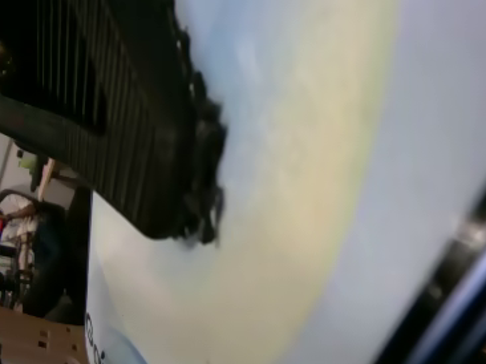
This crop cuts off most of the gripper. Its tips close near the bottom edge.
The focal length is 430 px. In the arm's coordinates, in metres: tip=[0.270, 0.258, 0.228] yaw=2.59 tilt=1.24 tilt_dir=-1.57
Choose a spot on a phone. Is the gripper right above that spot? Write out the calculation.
Phone: pixel (322, 154)
Going straight down, the gripper lands at: (210, 350)
Error right in the picture ≈ 0.059 m
Error up in the picture ≈ 0.009 m
Picture right, in the arm's axes = (cos(yaw), sin(yaw)) = (cos(2.59), sin(2.59)) = (-0.852, 0.524)
Picture up, in the arm's axes = (-sin(yaw), cos(yaw)) = (-0.524, -0.852)
Move = error right × picture right + error up × picture up = 0.059 × (-0.852, 0.524) + 0.009 × (-0.524, -0.852) = (-0.055, 0.023) m
Goal = tip + move = (0.270, 0.258) + (-0.055, 0.023) = (0.215, 0.281) m
Distance to move = √((-0.055)² + 0.023²) = 0.060 m
Lined up (within 0.02 m)? 0.060 ≥ 0.02, so no
